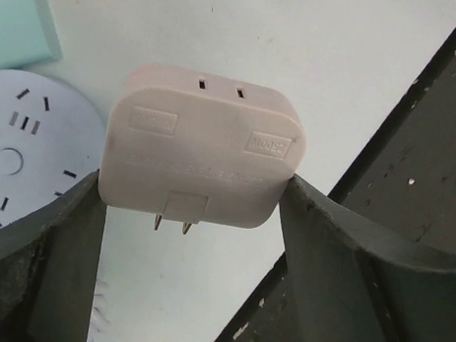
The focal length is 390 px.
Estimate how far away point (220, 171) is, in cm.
13.2
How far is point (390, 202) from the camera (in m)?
0.257
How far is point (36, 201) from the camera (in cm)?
21.0
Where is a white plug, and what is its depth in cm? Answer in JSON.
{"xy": [206, 148], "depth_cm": 12.6}
